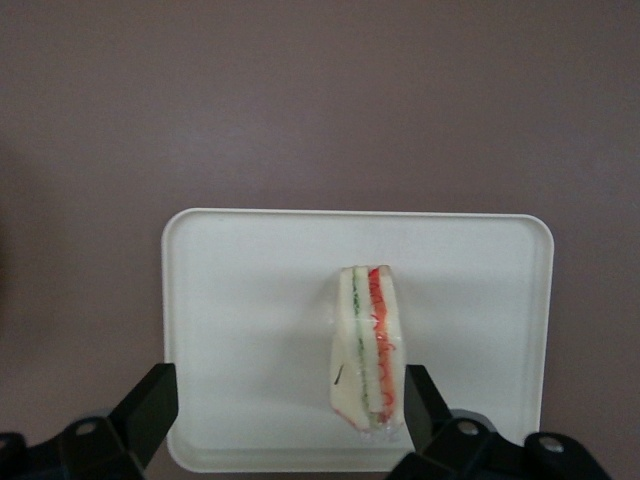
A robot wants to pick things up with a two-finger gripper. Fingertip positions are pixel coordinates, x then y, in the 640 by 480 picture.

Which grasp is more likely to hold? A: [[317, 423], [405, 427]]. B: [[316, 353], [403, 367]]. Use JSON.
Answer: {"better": "B", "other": "slips"}

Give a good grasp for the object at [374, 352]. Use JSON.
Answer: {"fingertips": [[319, 346], [408, 346]]}

